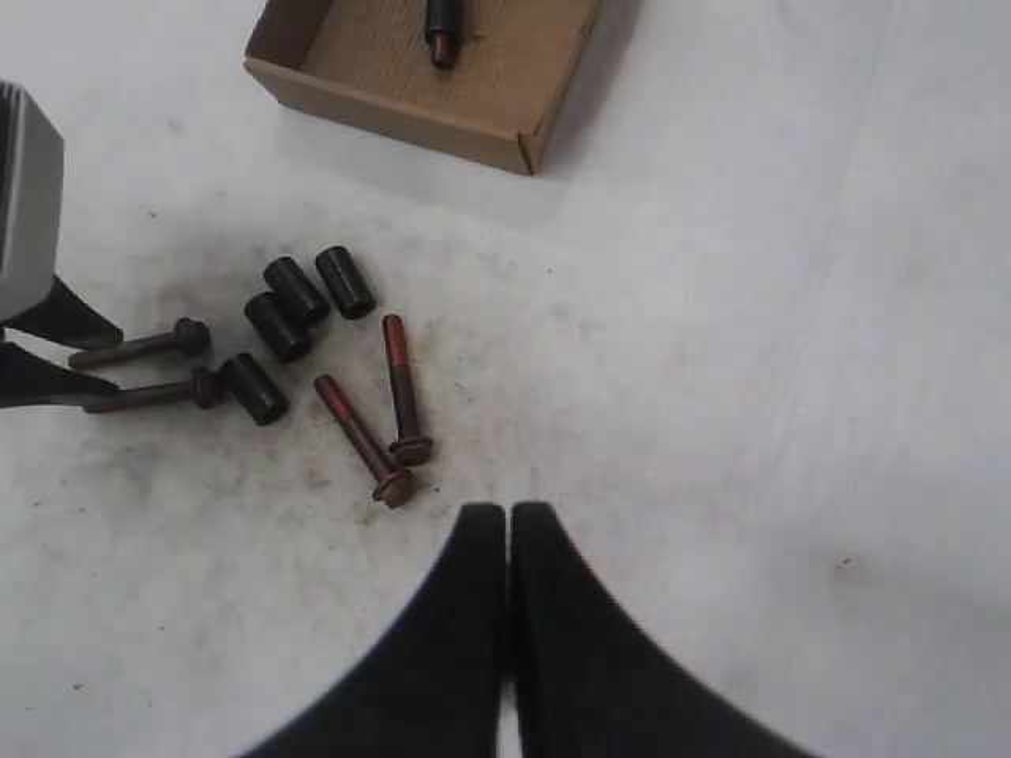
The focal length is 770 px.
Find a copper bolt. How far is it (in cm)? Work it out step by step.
Pixel: (395, 482)
Endpoints: (320, 398), (405, 502)
Size in the image = √((405 − 320)² + (502 − 398)²) = 134 px
Actual size ≈ 6.6 cm
Depth = focal length × actual size ÷ size in the image = 770 × 6.6 ÷ 134 = 37.9 cm
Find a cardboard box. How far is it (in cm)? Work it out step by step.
Pixel: (345, 62)
Endpoints: (264, 86), (566, 86)
Size in the image = 566 − 264 = 302 px
Actual size ≈ 15.7 cm
Depth = focal length × actual size ÷ size in the image = 770 × 15.7 ÷ 302 = 40.0 cm
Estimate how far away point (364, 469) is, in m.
0.36
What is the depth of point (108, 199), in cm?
42.7
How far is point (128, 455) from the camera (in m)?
0.39
